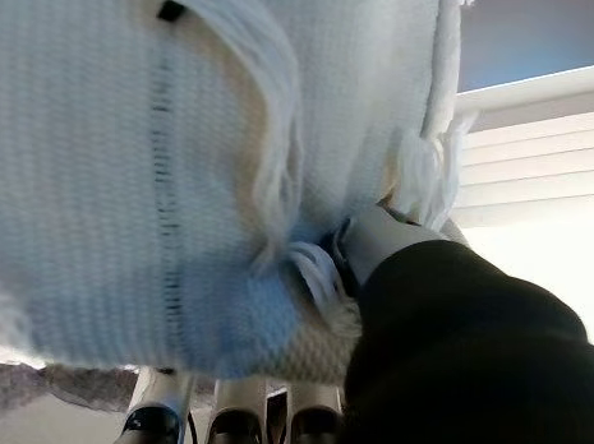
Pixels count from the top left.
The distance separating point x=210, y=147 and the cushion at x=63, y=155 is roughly 2.7 cm.
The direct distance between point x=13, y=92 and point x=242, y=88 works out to 4.1 cm.
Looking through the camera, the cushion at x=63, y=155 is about 7.3 cm away.
